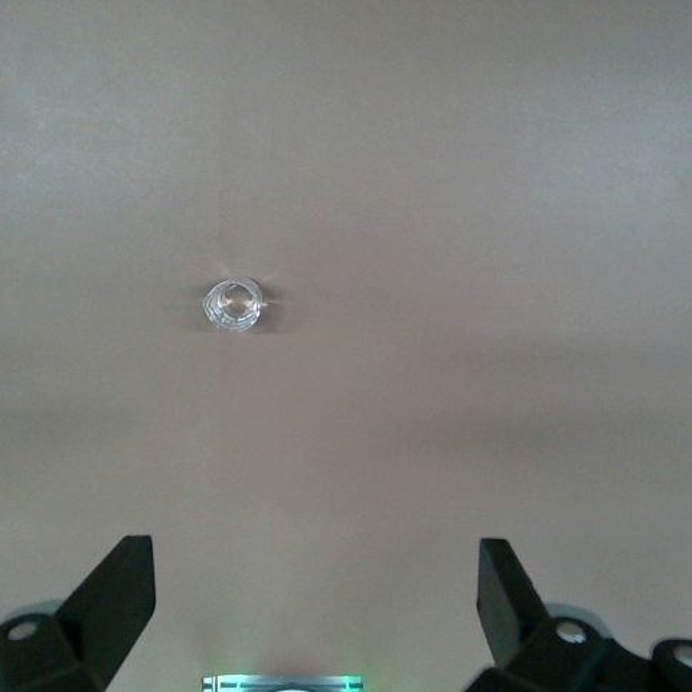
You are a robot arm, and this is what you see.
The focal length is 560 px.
Query: From this photo, how wide is the cup?
Result: 63 mm
